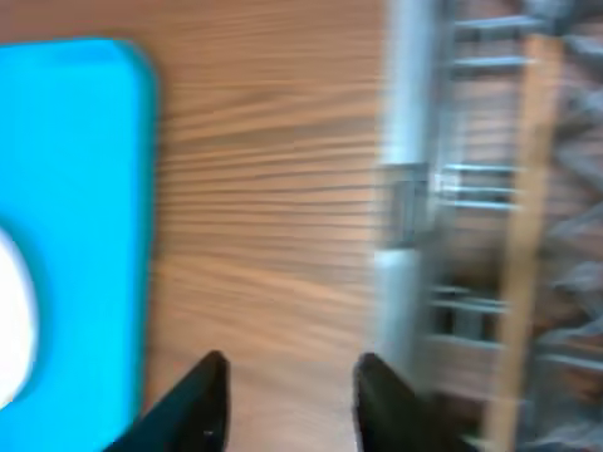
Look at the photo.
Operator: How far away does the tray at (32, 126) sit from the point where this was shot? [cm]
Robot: 35.6 cm
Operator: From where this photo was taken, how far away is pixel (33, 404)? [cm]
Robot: 37.0 cm
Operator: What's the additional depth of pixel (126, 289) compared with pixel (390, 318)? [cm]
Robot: 17.4 cm
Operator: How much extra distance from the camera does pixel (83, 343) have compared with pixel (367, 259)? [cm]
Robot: 9.2 cm
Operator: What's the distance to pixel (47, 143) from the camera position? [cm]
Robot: 35.0 cm
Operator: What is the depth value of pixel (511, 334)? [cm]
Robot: 19.4 cm
